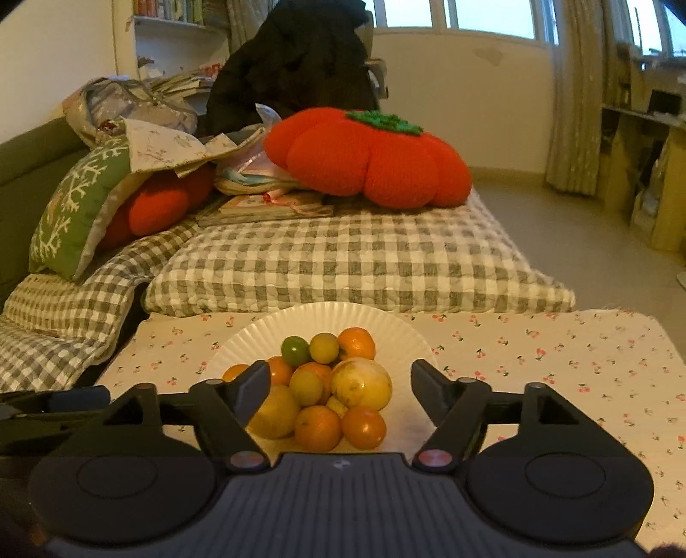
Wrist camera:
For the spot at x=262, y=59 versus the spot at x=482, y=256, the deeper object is the spot at x=262, y=59.
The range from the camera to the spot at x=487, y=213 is 50 centimeters.
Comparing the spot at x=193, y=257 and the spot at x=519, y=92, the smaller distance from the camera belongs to the spot at x=193, y=257.
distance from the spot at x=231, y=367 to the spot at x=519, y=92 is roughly 233 centimeters
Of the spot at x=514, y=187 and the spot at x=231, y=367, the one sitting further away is the spot at x=514, y=187.
